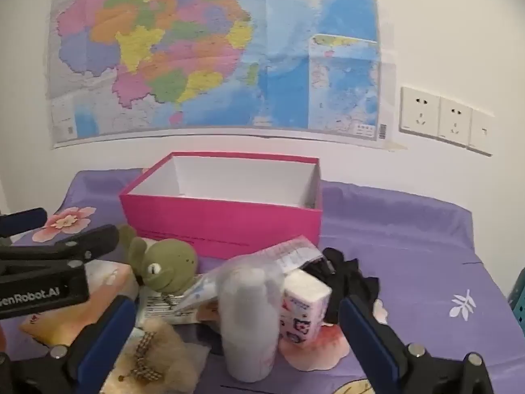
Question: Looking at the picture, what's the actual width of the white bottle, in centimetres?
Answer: 3.9cm.

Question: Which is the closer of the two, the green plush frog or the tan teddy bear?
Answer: The tan teddy bear.

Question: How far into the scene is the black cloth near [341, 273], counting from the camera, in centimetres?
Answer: 23.9cm.

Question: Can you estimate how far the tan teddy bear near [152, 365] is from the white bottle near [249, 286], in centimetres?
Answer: 9.8cm.

